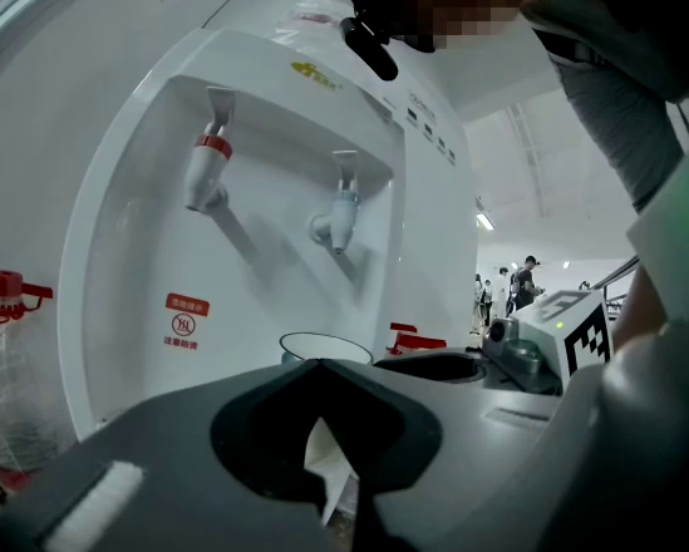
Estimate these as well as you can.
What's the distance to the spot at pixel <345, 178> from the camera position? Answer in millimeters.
145 mm
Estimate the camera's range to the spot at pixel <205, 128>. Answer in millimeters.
109 mm
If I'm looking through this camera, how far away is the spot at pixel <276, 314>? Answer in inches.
6 in
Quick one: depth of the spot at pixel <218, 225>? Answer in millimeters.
131 mm
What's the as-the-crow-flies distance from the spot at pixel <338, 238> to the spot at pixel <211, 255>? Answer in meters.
0.10 m
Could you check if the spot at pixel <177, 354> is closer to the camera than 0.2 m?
Yes
